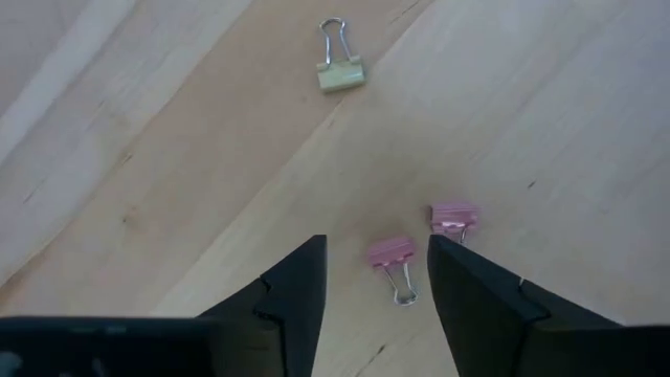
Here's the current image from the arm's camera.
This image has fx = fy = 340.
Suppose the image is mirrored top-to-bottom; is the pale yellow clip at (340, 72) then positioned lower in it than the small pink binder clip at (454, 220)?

yes

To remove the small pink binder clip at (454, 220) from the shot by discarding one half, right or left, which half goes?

right

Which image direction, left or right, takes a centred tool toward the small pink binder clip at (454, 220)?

right

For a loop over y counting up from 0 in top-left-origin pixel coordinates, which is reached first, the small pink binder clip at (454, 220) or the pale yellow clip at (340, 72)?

the pale yellow clip

